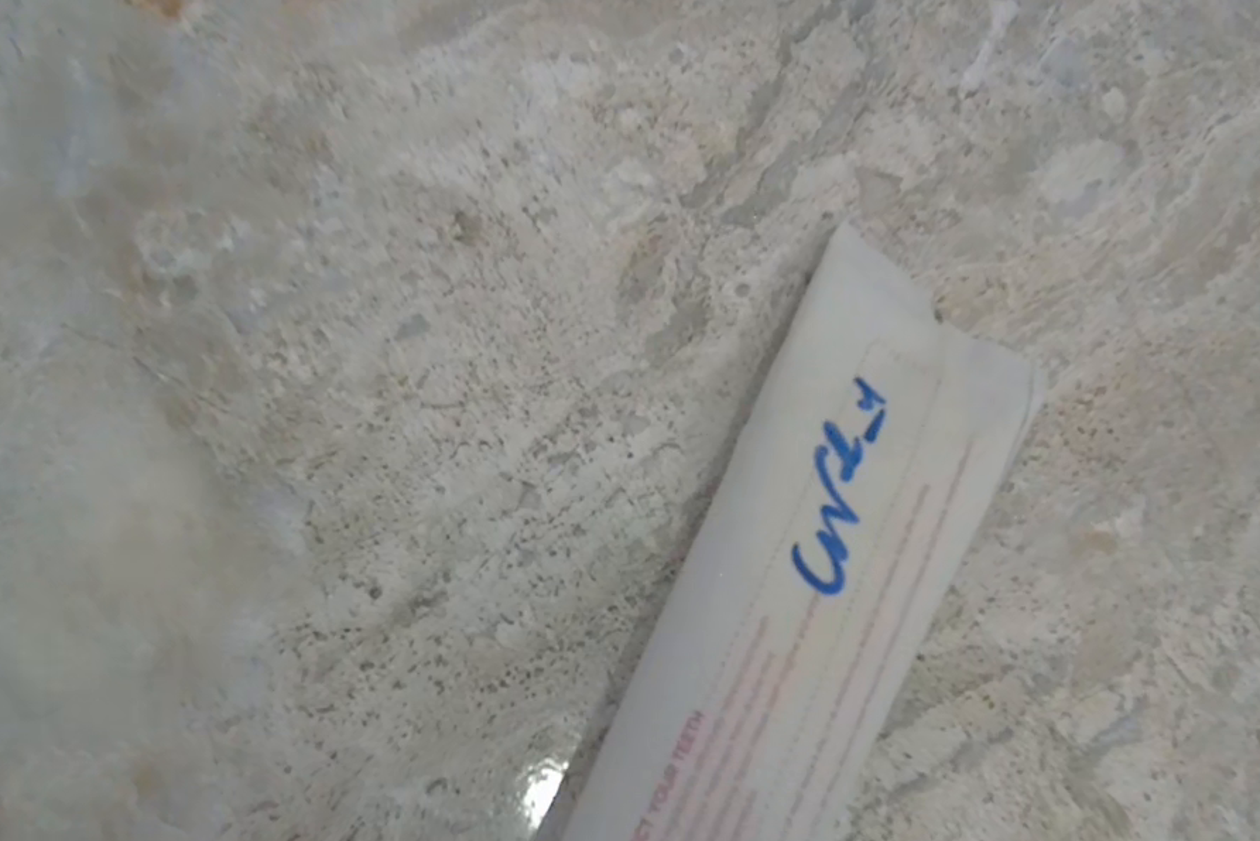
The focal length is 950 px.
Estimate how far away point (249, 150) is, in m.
0.16
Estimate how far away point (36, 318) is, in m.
0.15
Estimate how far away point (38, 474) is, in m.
0.14
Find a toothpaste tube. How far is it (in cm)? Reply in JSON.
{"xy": [791, 681], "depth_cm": 13.8}
